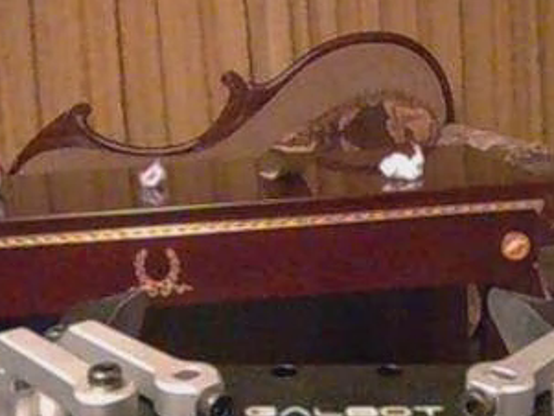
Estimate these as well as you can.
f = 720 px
[request] How far does the spot at (518, 65) lie from the point of view of this shot?
[reply] Around 3.187 m
[request] Going by depth from the camera, is the spot at (372, 330) the nearer one relative to the spot at (497, 275)?
[reply] No
[request] Depth estimate for the spot at (409, 282), please.
[reply] Around 1.106 m
[request] Camera distance of the spot at (503, 35)?
[reply] Around 3.154 m
